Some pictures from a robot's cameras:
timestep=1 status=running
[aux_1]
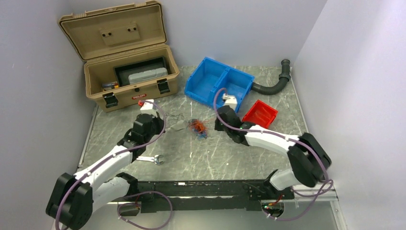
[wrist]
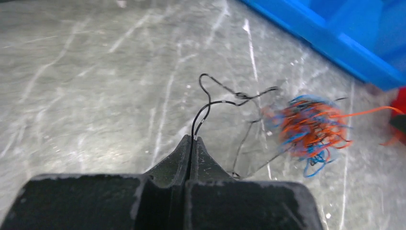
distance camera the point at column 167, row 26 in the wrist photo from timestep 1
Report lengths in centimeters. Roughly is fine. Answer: about 27 cm
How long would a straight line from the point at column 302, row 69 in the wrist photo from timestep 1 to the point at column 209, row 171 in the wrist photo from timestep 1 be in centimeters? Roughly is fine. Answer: about 30 cm
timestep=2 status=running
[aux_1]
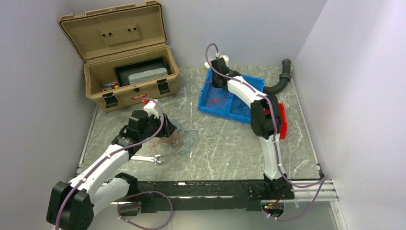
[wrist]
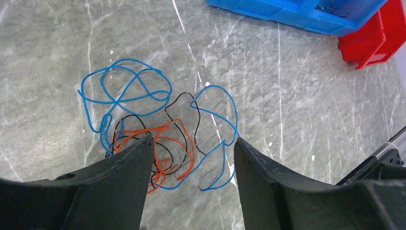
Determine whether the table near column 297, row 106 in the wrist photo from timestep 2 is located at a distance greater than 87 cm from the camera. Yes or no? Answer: no
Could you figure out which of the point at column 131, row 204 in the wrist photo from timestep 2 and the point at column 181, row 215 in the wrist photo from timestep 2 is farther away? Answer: the point at column 181, row 215 in the wrist photo from timestep 2
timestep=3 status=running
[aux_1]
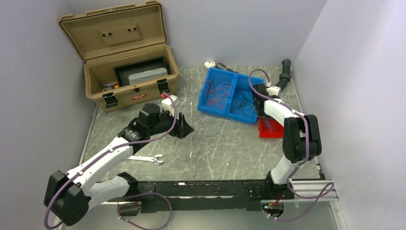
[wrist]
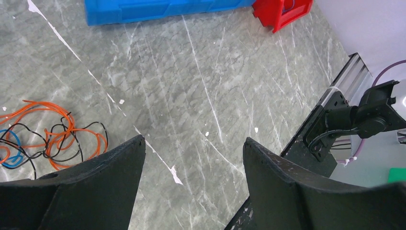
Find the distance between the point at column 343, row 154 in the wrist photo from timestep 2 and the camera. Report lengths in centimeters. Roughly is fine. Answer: about 42 cm
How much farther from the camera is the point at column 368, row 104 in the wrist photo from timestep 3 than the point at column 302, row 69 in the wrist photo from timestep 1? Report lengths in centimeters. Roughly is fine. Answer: 5 cm
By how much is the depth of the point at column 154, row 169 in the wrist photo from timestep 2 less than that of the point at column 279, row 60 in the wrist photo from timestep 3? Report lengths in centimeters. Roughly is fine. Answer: 21 cm
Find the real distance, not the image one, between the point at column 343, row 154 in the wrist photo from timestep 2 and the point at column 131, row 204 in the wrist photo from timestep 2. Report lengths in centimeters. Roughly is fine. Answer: about 45 cm
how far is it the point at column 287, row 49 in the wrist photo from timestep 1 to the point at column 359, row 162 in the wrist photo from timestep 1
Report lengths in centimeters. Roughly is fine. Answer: about 21 cm
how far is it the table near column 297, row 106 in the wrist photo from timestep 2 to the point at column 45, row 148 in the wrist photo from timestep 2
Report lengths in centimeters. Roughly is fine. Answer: about 37 cm
